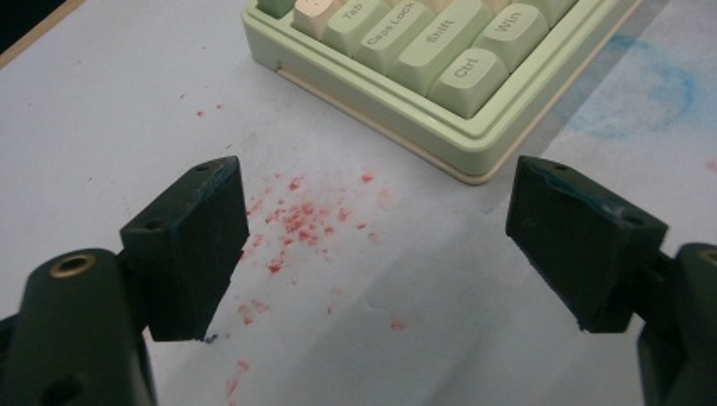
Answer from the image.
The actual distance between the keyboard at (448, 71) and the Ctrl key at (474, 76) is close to 0.9 centimetres.
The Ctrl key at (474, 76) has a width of 2.2 centimetres.
